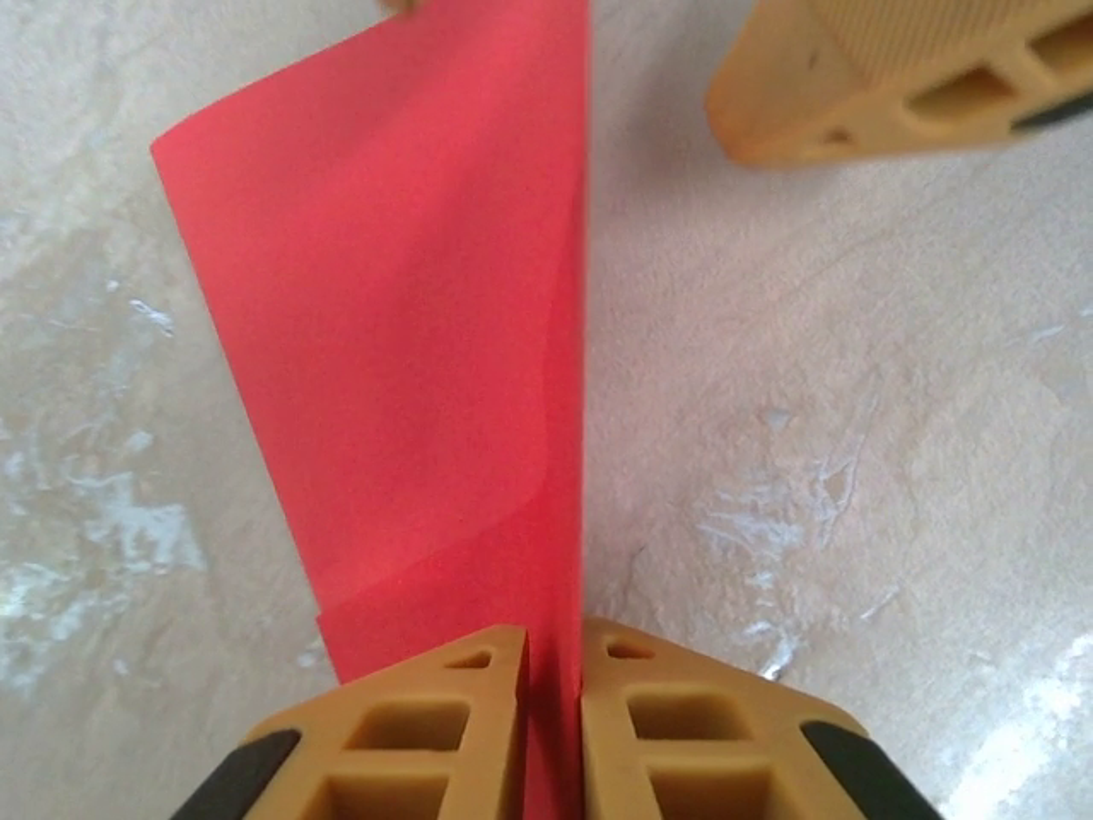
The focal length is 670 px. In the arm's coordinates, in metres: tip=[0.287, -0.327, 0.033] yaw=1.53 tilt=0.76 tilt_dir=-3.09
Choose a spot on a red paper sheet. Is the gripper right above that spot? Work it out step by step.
Red paper sheet: at (409, 340)
Where the gripper would land: (545, 648)
Error right in the image ≈ -0.026 m
Error up in the image ≈ 0.052 m
Image right, in the arm's axes = (cos(yaw), sin(yaw)) = (cos(1.53), sin(1.53)) = (0.041, 0.999)
Image up, in the arm's axes = (-sin(yaw), cos(yaw)) = (-0.999, 0.041)
Move = error right · image right + error up · image up = -0.026 · (0.041, 0.999) + 0.052 · (-0.999, 0.041) = (-0.053, -0.024) m
Goal = tip + move = (0.287, -0.327) + (-0.053, -0.024) = (0.234, -0.351) m
Distance to move = √((-0.053)² + (-0.024)²) = 0.058 m
Lined up (within 0.02 m)? 0.058 ≥ 0.02, so no
